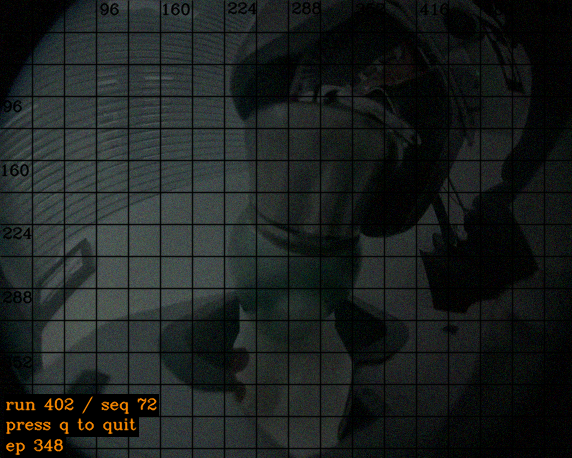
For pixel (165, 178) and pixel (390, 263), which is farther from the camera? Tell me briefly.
pixel (165, 178)
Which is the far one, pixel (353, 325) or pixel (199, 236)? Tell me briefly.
The farther one is pixel (199, 236).
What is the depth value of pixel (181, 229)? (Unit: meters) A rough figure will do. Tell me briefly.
That's 0.19 m.
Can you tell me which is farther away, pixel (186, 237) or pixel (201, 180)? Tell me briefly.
Pixel (201, 180), I'd say.
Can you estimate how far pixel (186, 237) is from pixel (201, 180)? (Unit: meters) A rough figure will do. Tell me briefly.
About 0.29 m apart.
